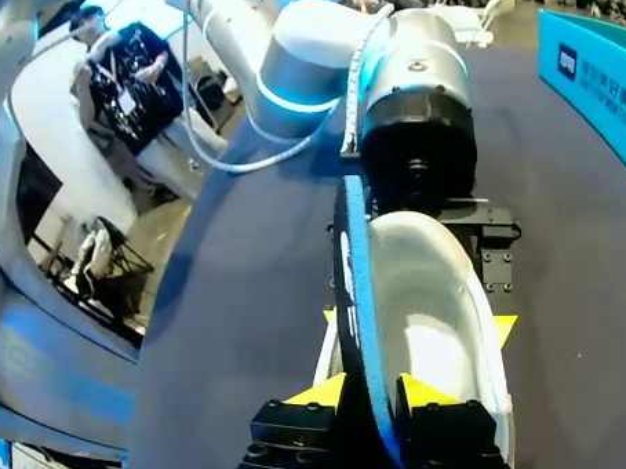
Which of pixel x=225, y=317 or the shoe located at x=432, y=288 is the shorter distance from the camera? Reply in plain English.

The shoe located at x=432, y=288 is nearer the lens.

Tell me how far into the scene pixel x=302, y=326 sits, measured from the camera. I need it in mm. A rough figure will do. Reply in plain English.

Close to 242 mm.

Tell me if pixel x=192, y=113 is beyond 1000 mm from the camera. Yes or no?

Yes

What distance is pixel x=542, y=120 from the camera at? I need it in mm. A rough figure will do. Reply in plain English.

I'd say 286 mm.

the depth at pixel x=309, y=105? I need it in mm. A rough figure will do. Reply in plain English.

I'd estimate 293 mm.

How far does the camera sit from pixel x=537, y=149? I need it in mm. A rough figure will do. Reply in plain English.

Roughly 258 mm.

